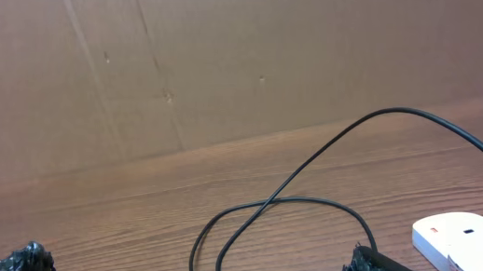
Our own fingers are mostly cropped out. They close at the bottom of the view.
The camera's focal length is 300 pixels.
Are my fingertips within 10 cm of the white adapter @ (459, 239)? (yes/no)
No.
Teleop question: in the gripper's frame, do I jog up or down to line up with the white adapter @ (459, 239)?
Down.
